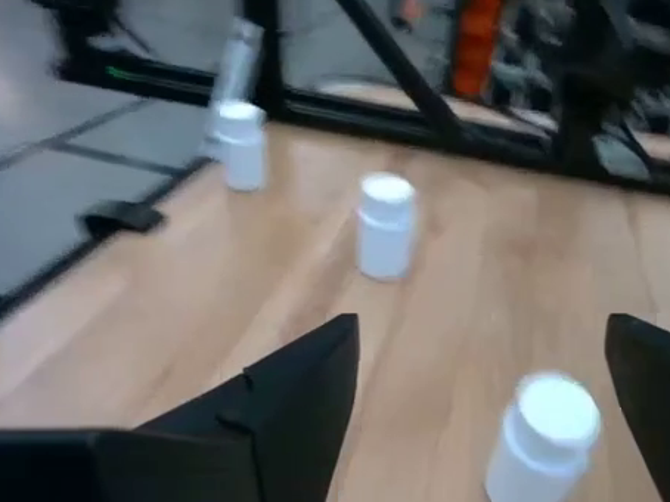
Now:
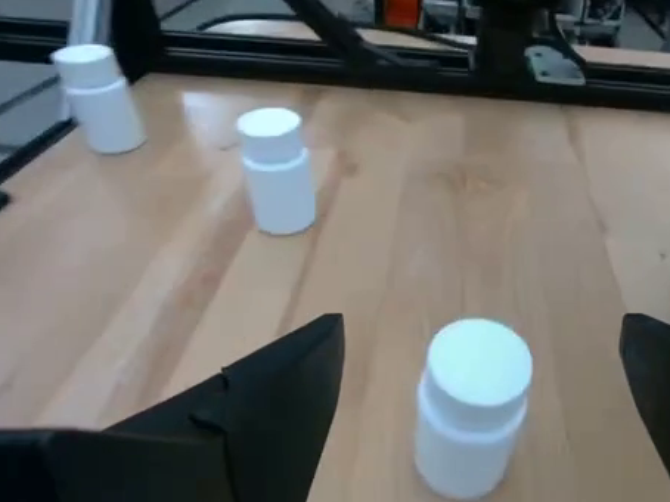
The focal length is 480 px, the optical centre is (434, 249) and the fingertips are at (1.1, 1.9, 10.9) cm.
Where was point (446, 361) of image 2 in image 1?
[531, 403]
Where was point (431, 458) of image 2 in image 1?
[499, 482]
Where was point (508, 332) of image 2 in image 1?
[578, 388]
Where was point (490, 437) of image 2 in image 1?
[557, 470]
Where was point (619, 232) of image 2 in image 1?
[669, 312]
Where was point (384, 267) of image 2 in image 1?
[464, 319]
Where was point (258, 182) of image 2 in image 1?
[371, 235]
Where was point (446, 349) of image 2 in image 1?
[533, 394]
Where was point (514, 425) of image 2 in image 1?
[575, 465]
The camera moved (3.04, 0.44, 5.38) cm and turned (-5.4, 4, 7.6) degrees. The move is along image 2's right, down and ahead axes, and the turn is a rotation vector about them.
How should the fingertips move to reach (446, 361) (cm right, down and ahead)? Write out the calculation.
Same point in image 1: (531, 403)
Lens distortion: small
Corrected for the turn = (531, 403) rotated by (5.4, -4, -7.6) degrees = (511, 342)
Shift in x = 511 - 446 = 65 px
Pixels from centre = 511 - 434 = 77 px
Depth = (focal length * move right - pixels from centre * move ahead) / shift = (480 * 3.04 - 77 * 5.38) / 65 = (1459.2 - 414.26) / 65 = 1044.94 / 65 = 16.1 cm
Right of the camera = (x - centre x) * depth / focal length = (446 - 434) * 16.1 / 480 = 0.4 cm
Down from the camera = (y - centre y) * depth / focal length = (361 - 249) * 16.1 / 480 = 3.8 cm
Offset = (right, down, depth) - fingertips = (0.4, 3.8, 16.1) - (1.1, 1.9, 10.9) = (-0.7, 1.9, 5.2) cm
Between the fingers? no
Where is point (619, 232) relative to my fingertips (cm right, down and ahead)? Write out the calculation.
Same point in image 1: (669, 312)
Lens distortion: small, but the parallax is too slight for a reliable depth
Depth by eye: about 32.4 cm
Right of the camera = (x - centre x) * depth / focal length = (619 - 434) * 32.4 / 480 = 12.5 cm
Down from the camera = (y - centre y) * depth / focal length = (232 - 249) * 32.4 / 480 = -1.1 cm
Offset = (right, down, depth) - fingertips = (12.5, -1.1, 32.4) - (1.1, 1.9, 10.9) = (11.4, -3.0, 21.5) cm
Between the fingers? no
